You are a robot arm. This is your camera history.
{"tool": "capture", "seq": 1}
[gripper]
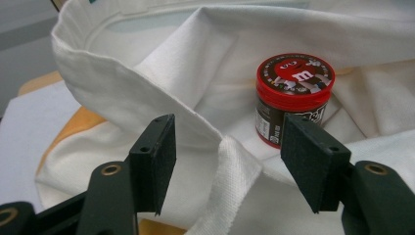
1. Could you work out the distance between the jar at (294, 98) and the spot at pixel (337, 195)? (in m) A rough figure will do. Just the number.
0.11
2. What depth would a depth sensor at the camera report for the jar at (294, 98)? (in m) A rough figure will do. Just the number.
0.17
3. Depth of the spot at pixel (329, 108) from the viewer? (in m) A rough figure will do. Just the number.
0.24
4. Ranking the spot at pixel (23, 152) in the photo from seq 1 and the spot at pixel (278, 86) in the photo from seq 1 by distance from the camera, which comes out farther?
spot at pixel (23, 152) in the photo from seq 1
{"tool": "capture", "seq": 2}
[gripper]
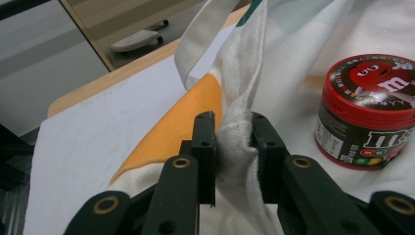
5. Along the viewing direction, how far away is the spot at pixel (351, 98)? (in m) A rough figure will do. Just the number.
0.14
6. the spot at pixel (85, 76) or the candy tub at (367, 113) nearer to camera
candy tub at (367, 113)
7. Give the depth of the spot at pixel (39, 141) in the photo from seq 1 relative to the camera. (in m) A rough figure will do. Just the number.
0.28
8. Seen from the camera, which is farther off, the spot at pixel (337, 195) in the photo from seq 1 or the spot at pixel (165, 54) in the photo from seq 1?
spot at pixel (165, 54) in the photo from seq 1
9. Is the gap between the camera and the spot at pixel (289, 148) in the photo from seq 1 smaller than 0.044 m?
No
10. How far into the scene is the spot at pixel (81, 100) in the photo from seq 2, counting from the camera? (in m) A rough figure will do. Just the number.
0.40
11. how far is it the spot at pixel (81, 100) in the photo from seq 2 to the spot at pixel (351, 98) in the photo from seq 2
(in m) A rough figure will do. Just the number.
0.42
